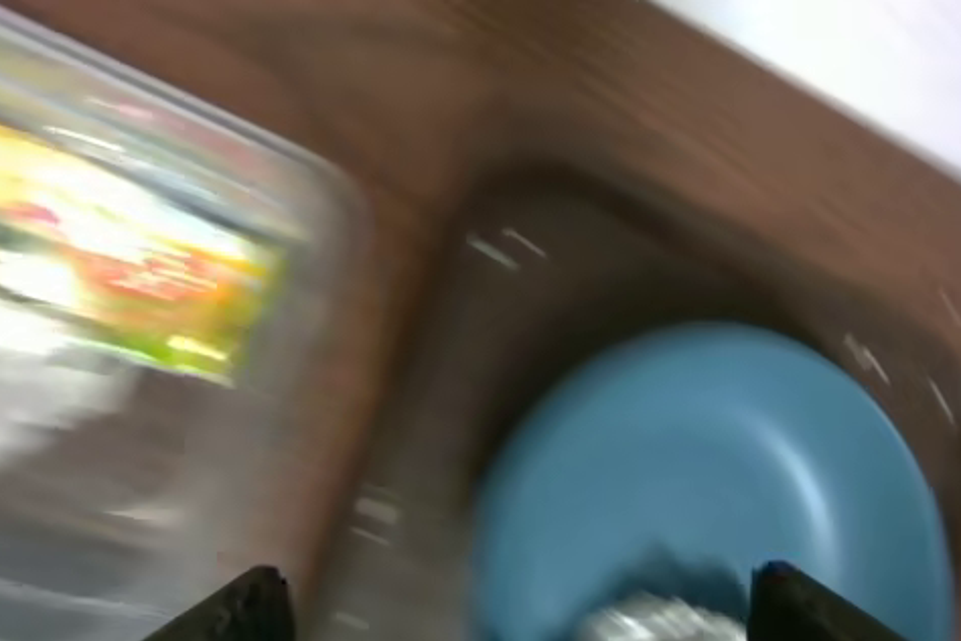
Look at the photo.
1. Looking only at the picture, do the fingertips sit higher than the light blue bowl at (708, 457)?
No.
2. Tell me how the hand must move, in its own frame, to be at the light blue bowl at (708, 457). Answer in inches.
Using the gripper's own axes, the move from the fingertips to the light blue bowl at (708, 457) is 3.4 inches right, 3.6 inches down and 6.8 inches forward.
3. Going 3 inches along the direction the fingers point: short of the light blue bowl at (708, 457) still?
yes
